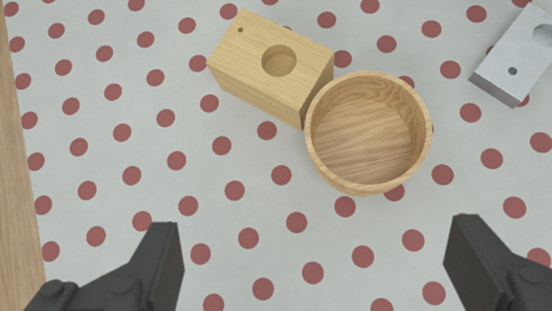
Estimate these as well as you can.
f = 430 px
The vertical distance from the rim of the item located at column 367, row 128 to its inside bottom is 4.8 cm.
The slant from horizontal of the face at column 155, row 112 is 0°.
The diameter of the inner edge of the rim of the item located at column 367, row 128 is 9.4 cm.
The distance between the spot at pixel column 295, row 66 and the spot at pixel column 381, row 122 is 9.7 cm.
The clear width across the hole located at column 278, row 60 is 3.1 cm.
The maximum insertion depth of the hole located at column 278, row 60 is 2.0 cm.
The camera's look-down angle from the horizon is 75°.
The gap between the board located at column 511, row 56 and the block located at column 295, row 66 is 12.7 cm.
